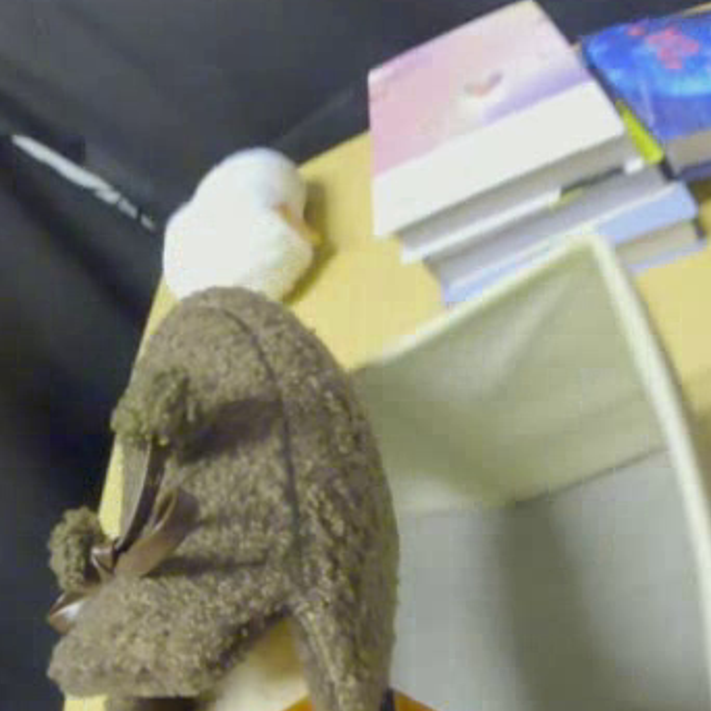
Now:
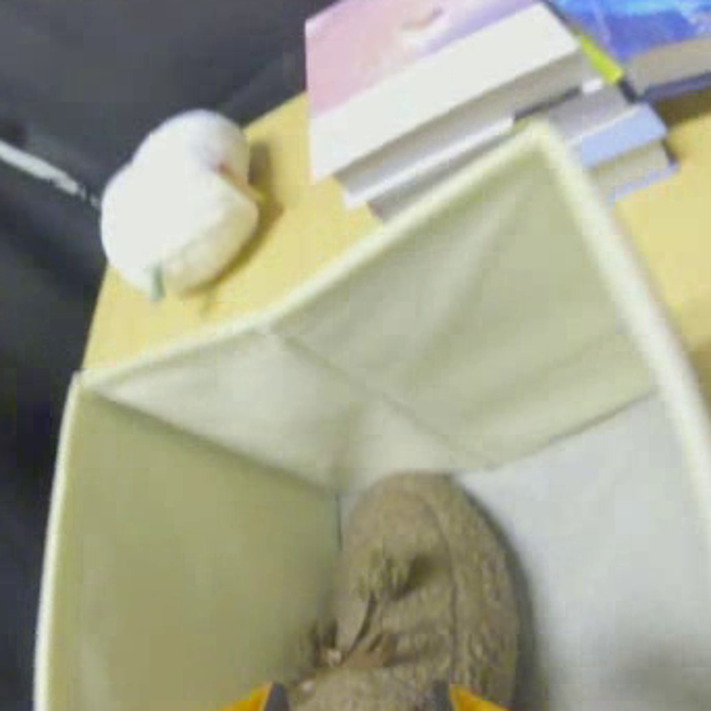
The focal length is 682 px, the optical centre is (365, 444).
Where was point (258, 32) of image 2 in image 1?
[319, 68]
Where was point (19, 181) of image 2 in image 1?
[78, 197]
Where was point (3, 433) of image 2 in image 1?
[45, 439]
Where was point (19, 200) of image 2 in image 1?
[77, 215]
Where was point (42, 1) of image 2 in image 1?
[114, 23]
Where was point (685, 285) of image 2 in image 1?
[697, 354]
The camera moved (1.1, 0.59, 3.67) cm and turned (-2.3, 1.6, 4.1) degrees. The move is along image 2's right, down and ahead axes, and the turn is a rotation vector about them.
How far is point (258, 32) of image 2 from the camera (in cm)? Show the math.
Match in image 1: (319, 68)
Lens distortion: too large to triangulate
Depth by eye ~ 59.1 cm
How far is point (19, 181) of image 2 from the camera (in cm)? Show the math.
Match in image 1: (78, 197)
Lens distortion: too large to triangulate
Depth by eye ~ 72.5 cm
